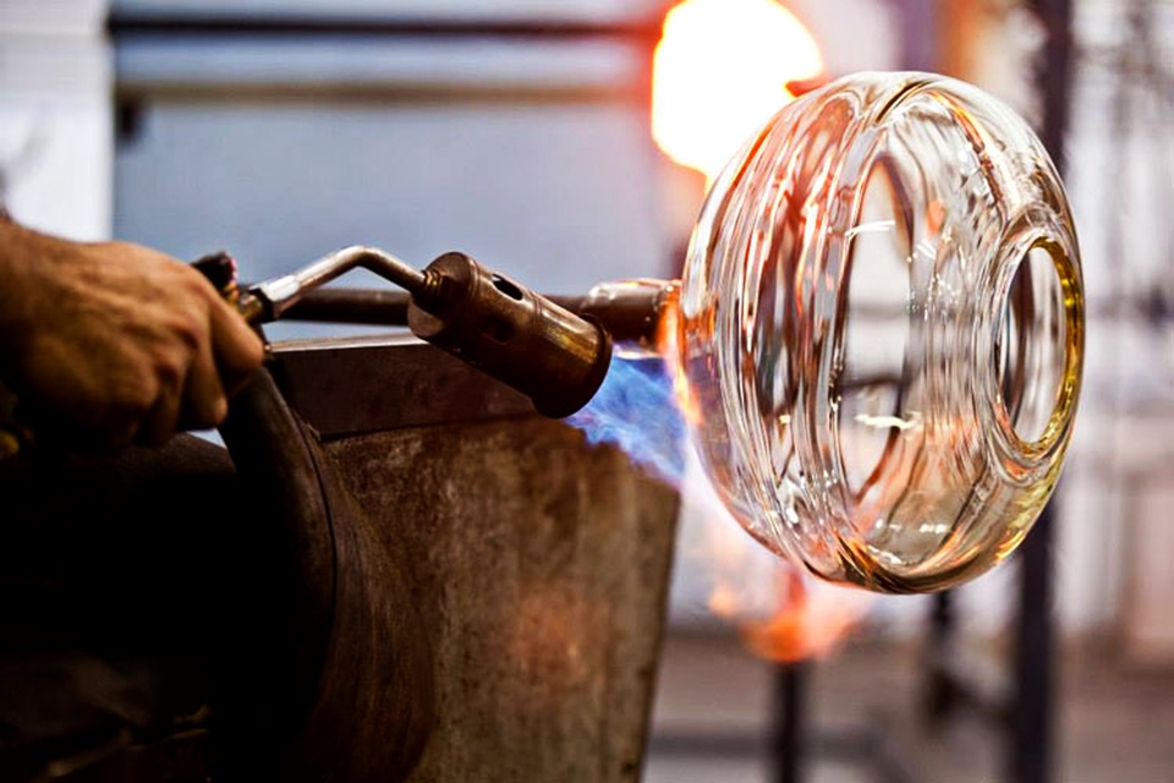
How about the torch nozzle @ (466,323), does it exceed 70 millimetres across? Nope
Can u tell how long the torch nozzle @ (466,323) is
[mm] ~170 millimetres
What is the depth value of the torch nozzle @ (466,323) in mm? ~947 millimetres
